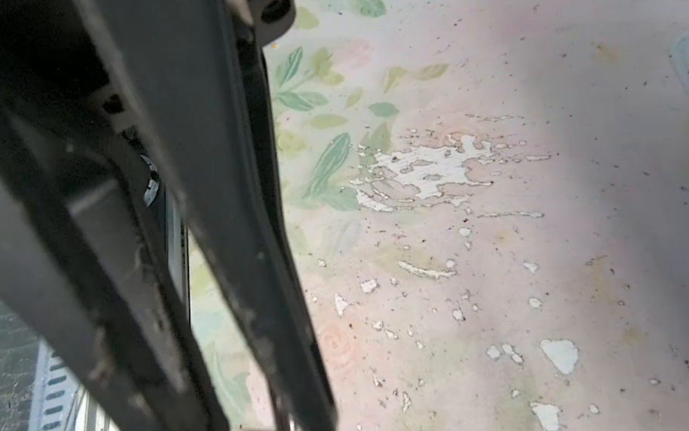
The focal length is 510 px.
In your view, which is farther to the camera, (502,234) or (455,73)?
(455,73)

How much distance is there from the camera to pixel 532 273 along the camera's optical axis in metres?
0.36

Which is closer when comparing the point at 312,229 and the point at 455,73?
the point at 312,229

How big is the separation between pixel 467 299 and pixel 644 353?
10.0cm

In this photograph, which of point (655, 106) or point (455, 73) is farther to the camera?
point (455, 73)

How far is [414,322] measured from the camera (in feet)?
1.19

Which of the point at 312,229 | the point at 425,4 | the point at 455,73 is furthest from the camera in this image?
the point at 425,4

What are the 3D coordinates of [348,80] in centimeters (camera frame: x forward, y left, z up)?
(47.9, -0.3, 12.0)

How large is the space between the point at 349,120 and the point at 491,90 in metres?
0.12

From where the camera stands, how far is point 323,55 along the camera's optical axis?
504mm

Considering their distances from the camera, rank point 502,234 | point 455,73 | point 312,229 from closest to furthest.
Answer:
point 502,234 → point 312,229 → point 455,73

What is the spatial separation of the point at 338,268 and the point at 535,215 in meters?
0.14

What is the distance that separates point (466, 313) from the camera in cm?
35.6

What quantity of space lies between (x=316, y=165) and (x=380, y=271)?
111 mm

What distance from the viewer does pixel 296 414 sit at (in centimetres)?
8.7

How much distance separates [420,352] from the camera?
352 millimetres

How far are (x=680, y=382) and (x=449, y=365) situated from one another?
4.84 inches

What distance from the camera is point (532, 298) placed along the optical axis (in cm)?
35.0

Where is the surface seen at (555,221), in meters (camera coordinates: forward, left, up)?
(0.370, -0.143, -0.002)

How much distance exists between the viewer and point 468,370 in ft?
1.11

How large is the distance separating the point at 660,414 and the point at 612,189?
13.4cm

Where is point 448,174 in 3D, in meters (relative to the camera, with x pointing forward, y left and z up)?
(0.407, -0.079, 0.031)

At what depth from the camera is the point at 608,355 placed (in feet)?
1.07
